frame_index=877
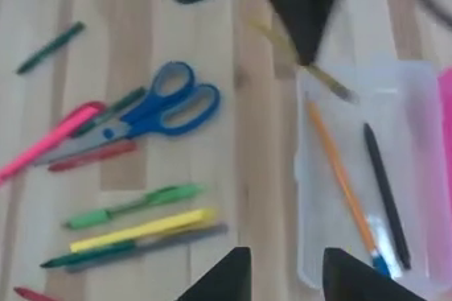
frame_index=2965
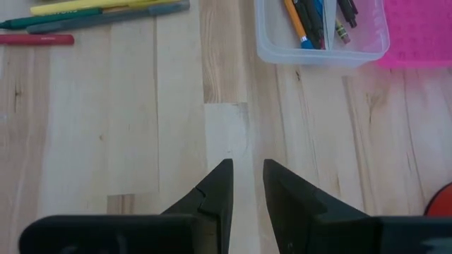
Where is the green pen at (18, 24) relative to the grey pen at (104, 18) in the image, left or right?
Left

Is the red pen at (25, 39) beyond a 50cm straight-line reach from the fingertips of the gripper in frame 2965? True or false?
False

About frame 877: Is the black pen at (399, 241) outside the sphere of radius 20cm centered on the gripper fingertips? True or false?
True

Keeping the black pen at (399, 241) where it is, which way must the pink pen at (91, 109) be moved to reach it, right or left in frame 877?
Right

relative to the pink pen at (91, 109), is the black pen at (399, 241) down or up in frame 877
Down

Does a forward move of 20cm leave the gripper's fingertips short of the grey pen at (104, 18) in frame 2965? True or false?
False

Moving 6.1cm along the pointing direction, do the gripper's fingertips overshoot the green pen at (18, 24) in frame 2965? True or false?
False

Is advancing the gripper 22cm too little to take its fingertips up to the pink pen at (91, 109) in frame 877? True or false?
True

